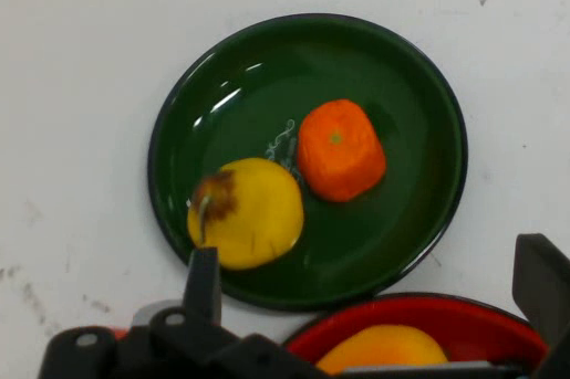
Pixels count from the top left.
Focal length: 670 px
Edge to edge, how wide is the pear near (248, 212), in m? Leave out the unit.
0.078
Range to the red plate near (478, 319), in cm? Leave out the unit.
39.9
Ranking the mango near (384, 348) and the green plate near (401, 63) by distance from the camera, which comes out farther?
green plate
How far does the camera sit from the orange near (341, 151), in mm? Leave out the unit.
441
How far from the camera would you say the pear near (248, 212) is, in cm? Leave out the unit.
41.4
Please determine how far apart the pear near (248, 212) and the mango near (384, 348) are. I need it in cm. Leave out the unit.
11.4
